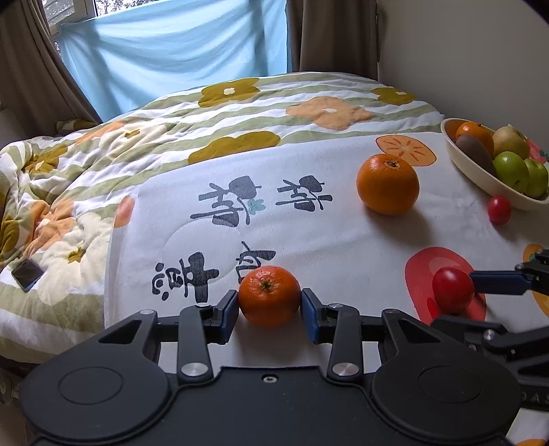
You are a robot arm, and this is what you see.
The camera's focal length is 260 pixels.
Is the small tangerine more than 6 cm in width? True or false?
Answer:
false
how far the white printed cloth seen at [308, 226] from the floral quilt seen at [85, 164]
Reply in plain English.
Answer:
About 89.3 cm, straight-line.
